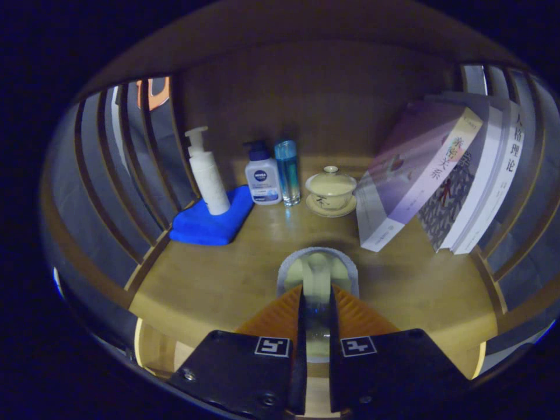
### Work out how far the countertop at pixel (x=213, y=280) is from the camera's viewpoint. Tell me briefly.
About 23.1 cm from the camera.

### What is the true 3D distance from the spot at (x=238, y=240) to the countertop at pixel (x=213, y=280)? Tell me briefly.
Estimated: 8.7 cm.

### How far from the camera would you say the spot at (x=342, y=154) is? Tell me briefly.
30.5 cm from the camera.

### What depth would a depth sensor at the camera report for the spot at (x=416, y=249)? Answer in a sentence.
It's about 20.9 cm away.

